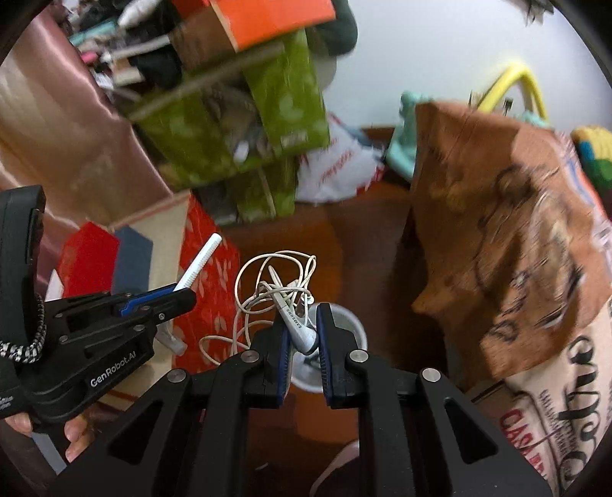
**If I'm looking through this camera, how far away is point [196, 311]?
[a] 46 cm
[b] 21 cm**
a

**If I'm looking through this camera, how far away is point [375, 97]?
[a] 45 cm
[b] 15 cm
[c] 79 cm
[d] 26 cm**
c

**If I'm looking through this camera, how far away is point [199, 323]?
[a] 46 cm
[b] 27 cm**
a

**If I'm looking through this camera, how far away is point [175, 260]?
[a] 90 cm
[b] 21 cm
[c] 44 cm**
c

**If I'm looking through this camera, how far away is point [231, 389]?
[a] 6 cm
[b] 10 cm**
a

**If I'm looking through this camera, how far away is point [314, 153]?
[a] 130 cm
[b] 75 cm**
b

